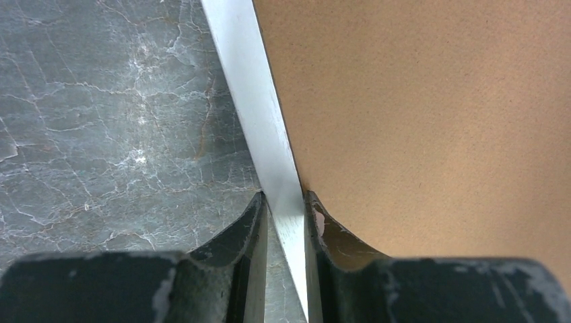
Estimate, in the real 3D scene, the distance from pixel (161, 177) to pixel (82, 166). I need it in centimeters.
3.6 centimeters.
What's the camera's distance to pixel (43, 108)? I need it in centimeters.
12.4 centimeters.
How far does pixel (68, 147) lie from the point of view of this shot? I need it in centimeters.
13.2 centimeters.
